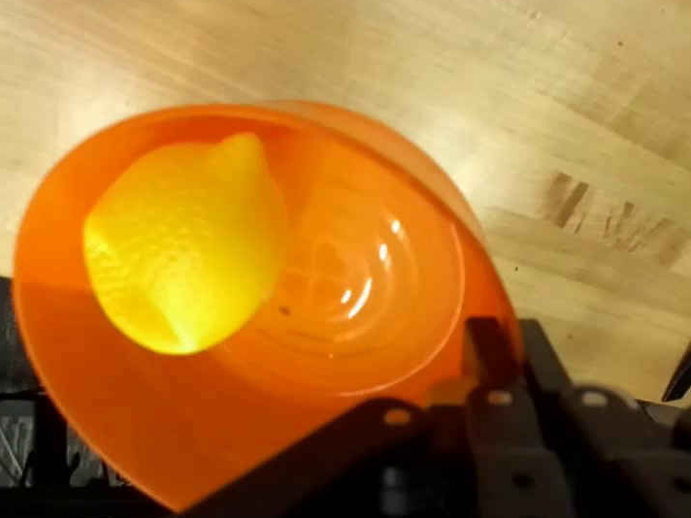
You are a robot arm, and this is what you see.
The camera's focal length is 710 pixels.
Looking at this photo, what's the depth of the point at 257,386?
20.7 cm.
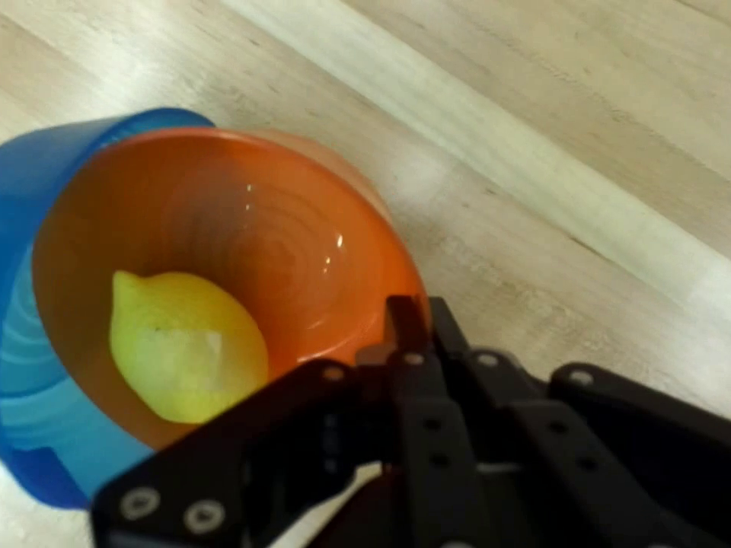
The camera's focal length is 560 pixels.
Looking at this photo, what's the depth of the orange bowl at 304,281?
19.0 cm.
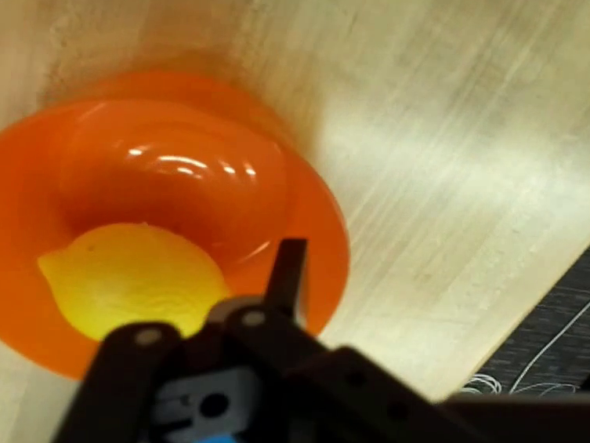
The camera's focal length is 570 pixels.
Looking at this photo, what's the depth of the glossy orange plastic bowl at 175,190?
22.3 cm.
